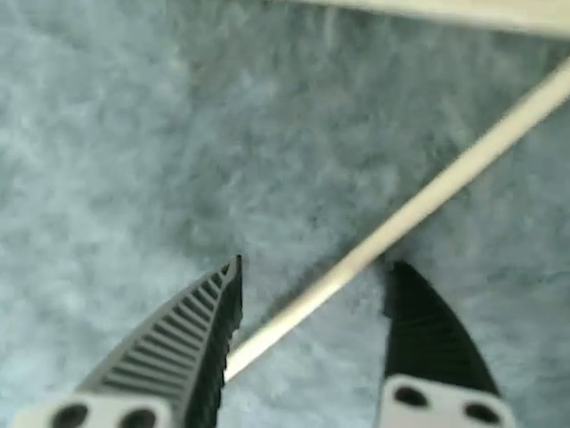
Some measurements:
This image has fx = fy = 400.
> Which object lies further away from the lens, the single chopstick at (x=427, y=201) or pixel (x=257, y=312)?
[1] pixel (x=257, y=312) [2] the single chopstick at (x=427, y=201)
[1] pixel (x=257, y=312)
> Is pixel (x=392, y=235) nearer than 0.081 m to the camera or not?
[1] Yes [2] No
[2] No
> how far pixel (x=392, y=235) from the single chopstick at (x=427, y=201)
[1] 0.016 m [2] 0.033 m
[1] 0.016 m
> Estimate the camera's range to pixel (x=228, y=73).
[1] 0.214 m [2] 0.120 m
[2] 0.120 m
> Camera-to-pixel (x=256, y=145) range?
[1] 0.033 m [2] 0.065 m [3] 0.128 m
[3] 0.128 m
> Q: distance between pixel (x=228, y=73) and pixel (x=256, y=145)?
0.023 m
